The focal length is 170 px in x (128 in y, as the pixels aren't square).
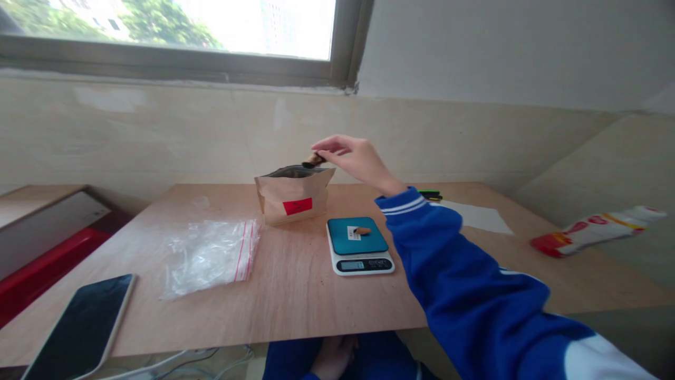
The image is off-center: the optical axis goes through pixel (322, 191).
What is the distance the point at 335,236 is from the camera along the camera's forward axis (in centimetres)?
41.2

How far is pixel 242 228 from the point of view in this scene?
39.3cm

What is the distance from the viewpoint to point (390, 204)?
219 millimetres

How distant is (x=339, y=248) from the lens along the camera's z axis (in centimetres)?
38.2

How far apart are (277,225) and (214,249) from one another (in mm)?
155

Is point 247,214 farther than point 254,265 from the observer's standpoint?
Yes

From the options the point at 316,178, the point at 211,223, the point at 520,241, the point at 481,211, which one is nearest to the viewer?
the point at 316,178

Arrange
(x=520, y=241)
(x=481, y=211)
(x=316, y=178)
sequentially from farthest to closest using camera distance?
1. (x=481, y=211)
2. (x=520, y=241)
3. (x=316, y=178)

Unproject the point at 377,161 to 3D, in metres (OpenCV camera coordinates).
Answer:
(0.074, -0.054, 0.228)

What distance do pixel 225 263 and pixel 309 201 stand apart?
22.7 cm

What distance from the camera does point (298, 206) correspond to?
397mm

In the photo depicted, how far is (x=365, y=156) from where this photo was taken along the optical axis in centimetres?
22.8

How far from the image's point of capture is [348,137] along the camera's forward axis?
0.768ft

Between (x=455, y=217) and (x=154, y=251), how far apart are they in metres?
0.576

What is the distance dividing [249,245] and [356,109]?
1.717 feet

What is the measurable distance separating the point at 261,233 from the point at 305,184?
0.218 metres

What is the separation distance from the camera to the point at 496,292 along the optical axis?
17.3cm

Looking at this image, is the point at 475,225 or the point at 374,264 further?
the point at 475,225

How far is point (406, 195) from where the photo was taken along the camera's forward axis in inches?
8.59

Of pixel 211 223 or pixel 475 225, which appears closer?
pixel 211 223

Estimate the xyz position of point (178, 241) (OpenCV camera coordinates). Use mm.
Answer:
(-304, 140, 355)

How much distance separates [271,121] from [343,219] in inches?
16.02

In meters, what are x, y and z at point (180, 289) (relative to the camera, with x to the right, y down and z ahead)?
(-0.239, 0.221, 0.285)
